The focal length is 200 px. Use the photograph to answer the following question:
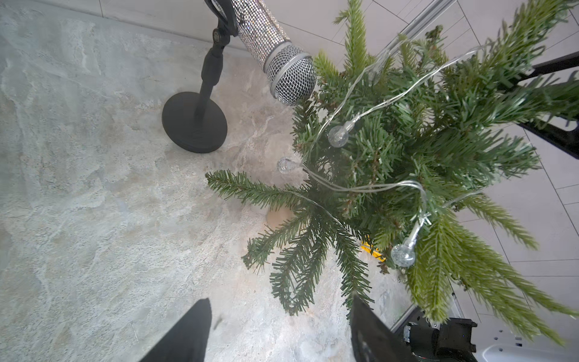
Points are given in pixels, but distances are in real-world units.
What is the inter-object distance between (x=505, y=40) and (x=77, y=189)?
1.515ft

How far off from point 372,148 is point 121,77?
40.9 cm

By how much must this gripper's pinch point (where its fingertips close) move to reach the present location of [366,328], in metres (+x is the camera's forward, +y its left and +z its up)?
(-0.020, -0.031, 0.002)

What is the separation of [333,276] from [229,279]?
0.229m

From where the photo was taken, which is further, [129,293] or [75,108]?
[75,108]

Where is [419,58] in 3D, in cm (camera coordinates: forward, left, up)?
(18.3, -12.4, 11.1)

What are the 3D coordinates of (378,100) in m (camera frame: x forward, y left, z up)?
(0.179, -0.085, 0.073)

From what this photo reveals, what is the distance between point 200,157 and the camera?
36.7 centimetres

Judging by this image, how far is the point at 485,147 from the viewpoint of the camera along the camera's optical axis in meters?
0.162

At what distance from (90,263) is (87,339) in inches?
3.14

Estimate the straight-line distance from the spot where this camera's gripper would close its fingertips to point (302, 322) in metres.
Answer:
0.335

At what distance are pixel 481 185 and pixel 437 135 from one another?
57mm

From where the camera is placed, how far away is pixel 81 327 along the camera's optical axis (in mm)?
235

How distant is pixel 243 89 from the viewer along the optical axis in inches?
18.31

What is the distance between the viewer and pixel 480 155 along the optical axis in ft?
0.540

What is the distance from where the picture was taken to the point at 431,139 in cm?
18.0

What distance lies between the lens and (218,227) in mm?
347

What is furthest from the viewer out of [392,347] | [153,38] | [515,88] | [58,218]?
[153,38]

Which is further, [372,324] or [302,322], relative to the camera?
[302,322]

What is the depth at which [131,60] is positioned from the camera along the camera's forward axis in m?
0.354

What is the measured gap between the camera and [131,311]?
261mm

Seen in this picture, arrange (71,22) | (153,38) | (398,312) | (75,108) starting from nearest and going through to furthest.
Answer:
(75,108)
(71,22)
(153,38)
(398,312)

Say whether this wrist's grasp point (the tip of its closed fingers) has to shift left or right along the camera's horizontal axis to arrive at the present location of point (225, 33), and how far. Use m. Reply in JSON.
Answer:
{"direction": "left", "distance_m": 0.066}

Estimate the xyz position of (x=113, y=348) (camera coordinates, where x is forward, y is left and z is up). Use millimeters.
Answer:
(244, 203, -180)

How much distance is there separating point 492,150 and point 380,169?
0.088 metres

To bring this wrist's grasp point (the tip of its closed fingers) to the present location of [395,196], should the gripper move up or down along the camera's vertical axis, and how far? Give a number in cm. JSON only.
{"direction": "up", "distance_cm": 4.4}

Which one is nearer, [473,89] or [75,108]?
[473,89]
